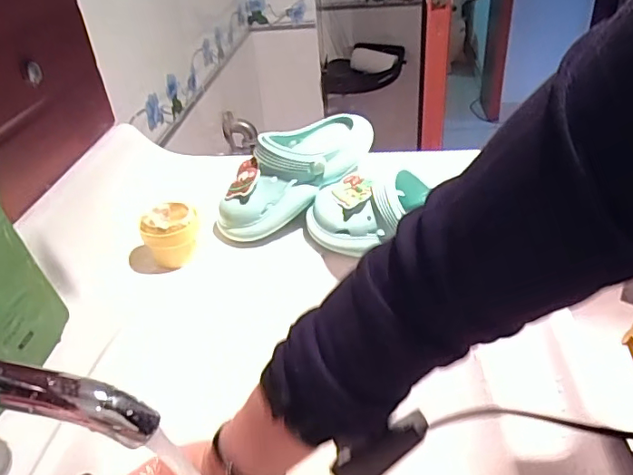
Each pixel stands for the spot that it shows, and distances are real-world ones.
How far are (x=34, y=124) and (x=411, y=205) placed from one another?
0.38 meters

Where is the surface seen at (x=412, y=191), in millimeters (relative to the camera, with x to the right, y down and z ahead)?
(101, -48, 555)

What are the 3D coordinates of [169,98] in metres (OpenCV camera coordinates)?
(-0.242, -0.228, 0.862)

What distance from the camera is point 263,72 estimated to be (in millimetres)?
1401

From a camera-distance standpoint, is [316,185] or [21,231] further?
[316,185]

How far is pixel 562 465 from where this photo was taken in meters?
0.32

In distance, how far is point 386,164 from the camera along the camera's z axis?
2.087 ft

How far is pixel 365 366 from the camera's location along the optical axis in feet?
0.96

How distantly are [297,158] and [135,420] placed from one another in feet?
1.11

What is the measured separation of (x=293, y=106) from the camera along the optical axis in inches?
61.37

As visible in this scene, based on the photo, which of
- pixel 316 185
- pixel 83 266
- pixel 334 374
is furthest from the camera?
pixel 316 185

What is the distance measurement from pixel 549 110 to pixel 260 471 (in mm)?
286

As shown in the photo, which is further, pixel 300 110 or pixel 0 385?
pixel 300 110

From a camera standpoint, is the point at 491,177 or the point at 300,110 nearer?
the point at 491,177

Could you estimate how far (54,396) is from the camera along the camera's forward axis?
0.849ft

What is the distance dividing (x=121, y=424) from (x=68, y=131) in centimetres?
38.1

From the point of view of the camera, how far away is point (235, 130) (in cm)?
121.5

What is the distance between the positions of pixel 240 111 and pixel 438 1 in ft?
2.01

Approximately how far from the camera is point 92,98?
23.03 inches

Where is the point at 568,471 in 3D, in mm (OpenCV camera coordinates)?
(152, 142, 318)

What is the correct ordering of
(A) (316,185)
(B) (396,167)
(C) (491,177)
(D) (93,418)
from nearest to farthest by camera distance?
(C) (491,177) < (D) (93,418) < (A) (316,185) < (B) (396,167)

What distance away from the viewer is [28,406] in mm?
259

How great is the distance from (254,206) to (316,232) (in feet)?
0.23
